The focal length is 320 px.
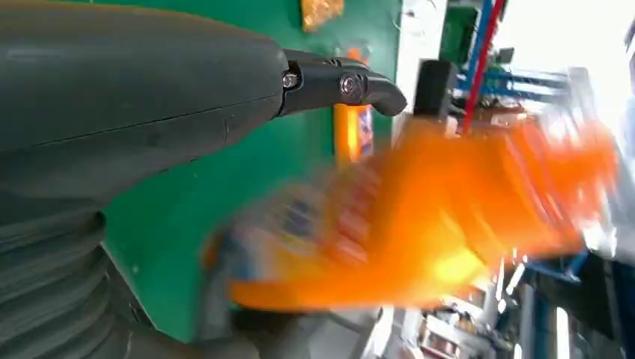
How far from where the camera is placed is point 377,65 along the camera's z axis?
0.764 m

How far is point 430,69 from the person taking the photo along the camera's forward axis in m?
1.133

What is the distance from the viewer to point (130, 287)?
328 millimetres

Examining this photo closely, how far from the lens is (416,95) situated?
3.783 ft

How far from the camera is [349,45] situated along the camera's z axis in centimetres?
61.6
